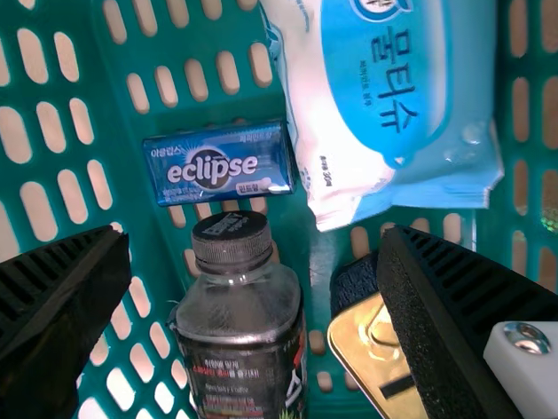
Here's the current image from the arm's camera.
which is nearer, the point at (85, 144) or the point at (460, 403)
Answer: the point at (460, 403)
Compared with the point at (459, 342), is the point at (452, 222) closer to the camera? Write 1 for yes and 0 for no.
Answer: 0
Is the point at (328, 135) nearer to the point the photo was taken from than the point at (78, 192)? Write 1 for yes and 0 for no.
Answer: 1
